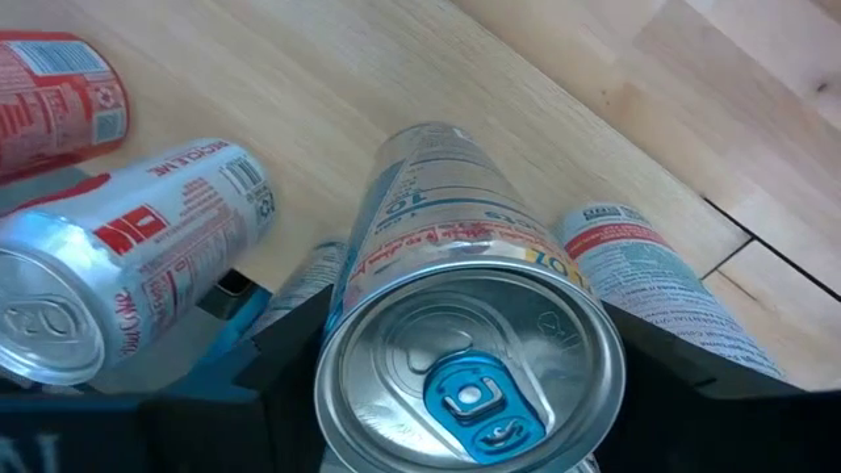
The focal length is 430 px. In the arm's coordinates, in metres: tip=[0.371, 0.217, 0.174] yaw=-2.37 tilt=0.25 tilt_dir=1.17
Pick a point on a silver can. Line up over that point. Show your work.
Silver can: at (460, 302)
Where the gripper would land: (456, 309)
Gap right in the image ≈ 0.004 m
Gap up in the image ≈ 0.024 m
Image right, in the arm's axes = (cos(yaw), sin(yaw)) = (cos(-2.37), sin(-2.37)) = (-0.717, -0.697)
Image up, in the arm's axes = (-sin(yaw), cos(yaw)) = (0.697, -0.717)
Move = gap right · image right + gap up · image up = 0.004 · (-0.717, -0.697) + 0.024 · (0.697, -0.717) = (0.014, -0.020) m
Goal = tip + move = (0.371, 0.217) + (0.014, -0.020) = (0.385, 0.197) m
Length of the move = √(0.014² + (-0.020)²) = 0.024 m
Already lined up (within 0.02 m)? 0.024 ≥ 0.02, so no
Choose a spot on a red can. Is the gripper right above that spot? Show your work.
Red can: at (59, 84)
Where the gripper would land: (456, 309)
Gap right in the image ≈ -0.192 m
Gap up in the image ≈ 0.042 m
Image right, in the arm's axes = (cos(yaw), sin(yaw)) = (cos(-2.37), sin(-2.37)) = (-0.717, -0.697)
Image up, in the arm's axes = (-sin(yaw), cos(yaw)) = (0.697, -0.717)
Move = gap right · image right + gap up · image up = -0.192 · (-0.717, -0.697) + 0.042 · (0.697, -0.717) = (0.167, 0.104) m
Goal = tip + move = (0.371, 0.217) + (0.167, 0.104) = (0.538, 0.321) m
Length of the move = √(0.167² + 0.104²) = 0.197 m
Lined up (within 0.02 m)? 0.197 ≥ 0.02, so no
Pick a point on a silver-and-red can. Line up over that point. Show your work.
Silver-and-red can: at (133, 264)
Where the gripper would land: (456, 309)
Gap right in the image ≈ -0.111 m
Gap up in the image ≈ -0.008 m, after correcting for the viewing angle (in raw pixels, the point is above the landing spot)
Image right, in the arm's axes = (cos(yaw), sin(yaw)) = (cos(-2.37), sin(-2.37)) = (-0.717, -0.697)
Image up, in the arm's axes = (-sin(yaw), cos(yaw)) = (0.697, -0.717)
Move = gap right · image right + gap up · image up = -0.111 · (-0.717, -0.697) + (-0.008) · (0.697, -0.717) = (0.074, 0.083) m
Goal = tip + move = (0.371, 0.217) + (0.074, 0.083) = (0.445, 0.300) m
Length of the move = √(0.074² + 0.083²) = 0.111 m
Already lined up (within 0.02 m)? 0.111 ≥ 0.02, so no
